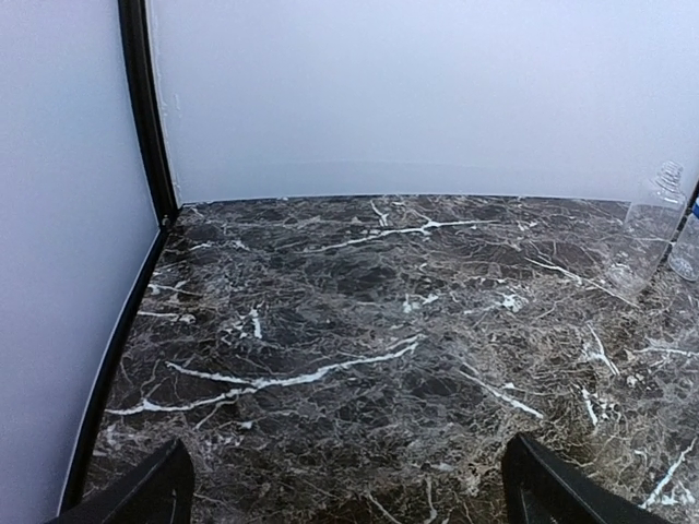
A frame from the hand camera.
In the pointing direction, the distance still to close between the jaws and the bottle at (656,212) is 0.26 meters.
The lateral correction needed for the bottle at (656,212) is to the right.
